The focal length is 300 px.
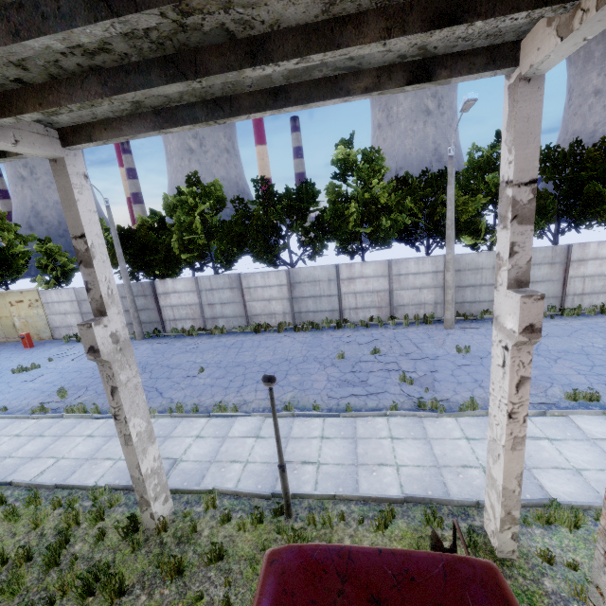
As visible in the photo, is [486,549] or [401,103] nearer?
[486,549]

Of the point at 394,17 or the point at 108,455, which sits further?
the point at 108,455

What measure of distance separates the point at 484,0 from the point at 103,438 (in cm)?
1327

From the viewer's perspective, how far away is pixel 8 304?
2220cm

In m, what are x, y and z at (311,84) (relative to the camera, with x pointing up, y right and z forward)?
(2.99, 0.12, 4.16)

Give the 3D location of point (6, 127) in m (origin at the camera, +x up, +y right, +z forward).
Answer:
(2.38, -4.02, 4.11)

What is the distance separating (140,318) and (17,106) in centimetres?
1898

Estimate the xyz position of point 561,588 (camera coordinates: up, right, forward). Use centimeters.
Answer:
(-462, 419, 490)

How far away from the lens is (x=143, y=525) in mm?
6801

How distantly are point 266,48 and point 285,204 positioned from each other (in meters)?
18.3

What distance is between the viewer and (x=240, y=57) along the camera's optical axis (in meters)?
3.28

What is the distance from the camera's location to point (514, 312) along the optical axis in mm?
4293

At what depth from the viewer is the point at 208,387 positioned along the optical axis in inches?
501

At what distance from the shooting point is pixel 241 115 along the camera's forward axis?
14.4ft

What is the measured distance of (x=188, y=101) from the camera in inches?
174

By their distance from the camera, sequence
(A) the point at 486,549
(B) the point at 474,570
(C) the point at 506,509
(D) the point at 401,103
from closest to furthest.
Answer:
(B) the point at 474,570 < (C) the point at 506,509 < (A) the point at 486,549 < (D) the point at 401,103

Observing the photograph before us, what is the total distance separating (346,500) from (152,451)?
14.5 ft

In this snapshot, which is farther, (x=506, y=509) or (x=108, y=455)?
(x=108, y=455)

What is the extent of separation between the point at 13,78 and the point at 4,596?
8.70 m

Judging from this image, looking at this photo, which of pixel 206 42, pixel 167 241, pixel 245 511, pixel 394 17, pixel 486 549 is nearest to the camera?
pixel 394 17

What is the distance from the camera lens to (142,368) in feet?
50.6

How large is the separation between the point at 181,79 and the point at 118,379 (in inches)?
199

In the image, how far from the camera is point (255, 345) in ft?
55.6
